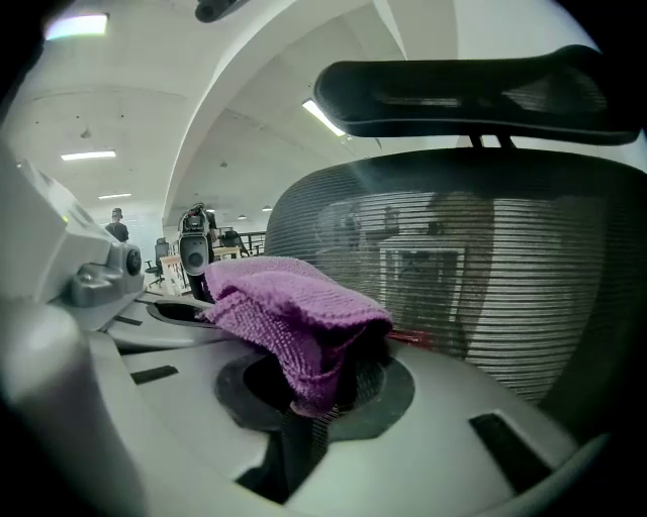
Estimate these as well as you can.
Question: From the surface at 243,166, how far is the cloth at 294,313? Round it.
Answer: 15 ft

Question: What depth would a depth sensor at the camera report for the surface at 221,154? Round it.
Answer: 9 ft

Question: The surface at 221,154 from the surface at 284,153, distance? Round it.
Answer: 5 ft

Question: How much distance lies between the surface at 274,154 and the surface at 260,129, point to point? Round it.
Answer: 3 ft

